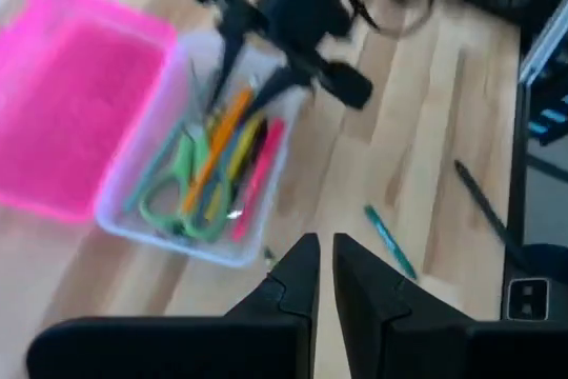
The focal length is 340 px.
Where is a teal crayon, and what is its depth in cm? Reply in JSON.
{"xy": [369, 210], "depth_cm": 37.1}
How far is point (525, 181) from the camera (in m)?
0.436
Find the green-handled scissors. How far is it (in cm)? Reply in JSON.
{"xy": [175, 222], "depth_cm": 30.5}
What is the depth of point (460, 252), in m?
0.382
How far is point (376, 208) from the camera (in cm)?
37.5
